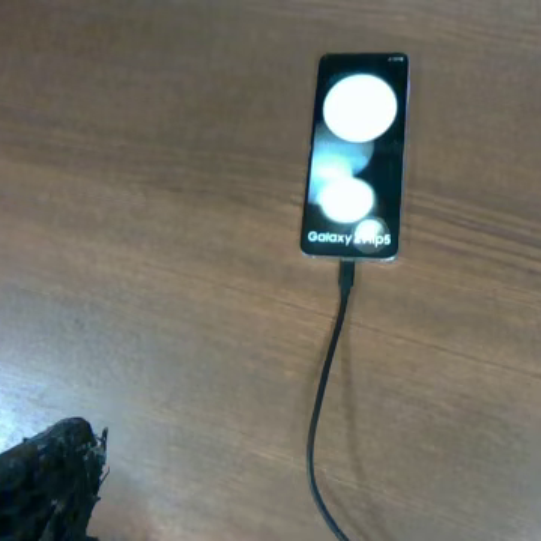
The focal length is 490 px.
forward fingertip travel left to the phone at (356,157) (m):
0.295
